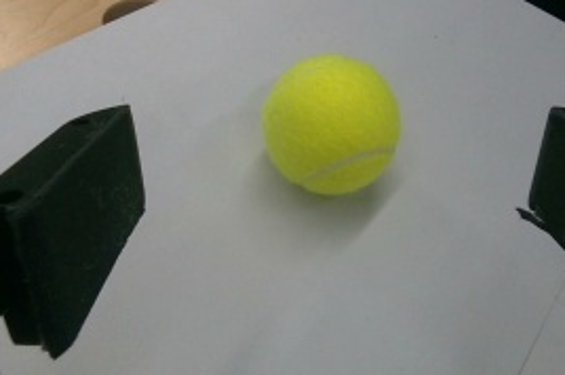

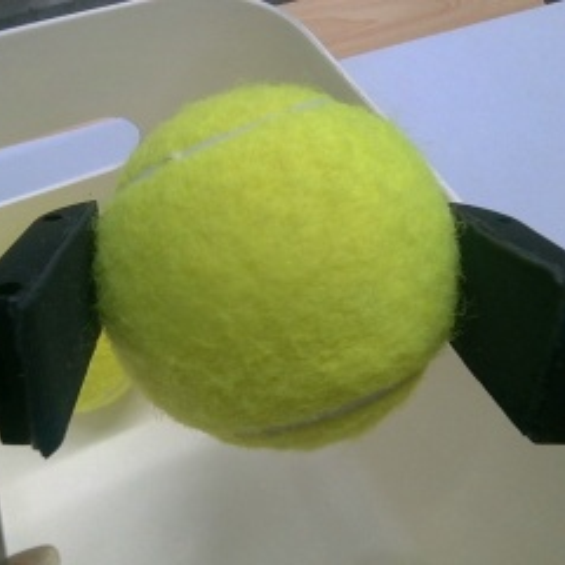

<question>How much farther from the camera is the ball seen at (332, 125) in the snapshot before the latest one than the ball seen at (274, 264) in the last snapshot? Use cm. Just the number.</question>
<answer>10.9</answer>
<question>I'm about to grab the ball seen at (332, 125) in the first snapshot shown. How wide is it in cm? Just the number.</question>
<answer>6.2</answer>
